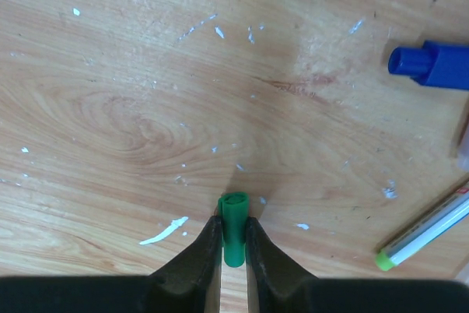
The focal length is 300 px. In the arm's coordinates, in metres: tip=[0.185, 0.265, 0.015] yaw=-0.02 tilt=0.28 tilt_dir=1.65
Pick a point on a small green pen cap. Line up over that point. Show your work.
Small green pen cap: pixel (236, 205)
Spot straight below the gripper: (224, 219)
Offset right in the image ≈ 0.006 m
Offset up in the image ≈ 0.016 m
Image right, in the arm's axes = (cos(yaw), sin(yaw)) = (cos(-0.02), sin(-0.02)) = (1.000, -0.020)
Image up, in the arm's axes = (-sin(yaw), cos(yaw)) = (0.020, 1.000)
Move = offset right · image right + offset up · image up = 0.006 · (1.000, -0.020) + 0.016 · (0.020, 1.000) = (0.006, 0.016) m
New position = tip + move = (0.185, 0.265) + (0.006, 0.016) = (0.191, 0.281) m
Length of the move = √(0.006² + 0.016²) = 0.017 m
Already lined up (within 0.02 m)? 0.017 < 0.02, so yes
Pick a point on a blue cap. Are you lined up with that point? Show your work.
Blue cap: pixel (442, 64)
Spot straight below the gripper: (224, 219)
Offset right in the image ≈ 0.071 m
Offset up in the image ≈ 0.077 m
Image right, in the arm's axes = (cos(yaw), sin(yaw)) = (cos(-0.02), sin(-0.02)) = (1.000, -0.020)
Image up, in the arm's axes = (-sin(yaw), cos(yaw)) = (0.020, 1.000)
Move = offset right · image right + offset up · image up = 0.071 · (1.000, -0.020) + 0.077 · (0.020, 1.000) = (0.073, 0.076) m
New position = tip + move = (0.185, 0.265) + (0.073, 0.076) = (0.258, 0.341) m
Length of the move = √(0.073² + 0.076²) = 0.105 m
Lined up (within 0.02 m)? 0.105 ≥ 0.02, so no
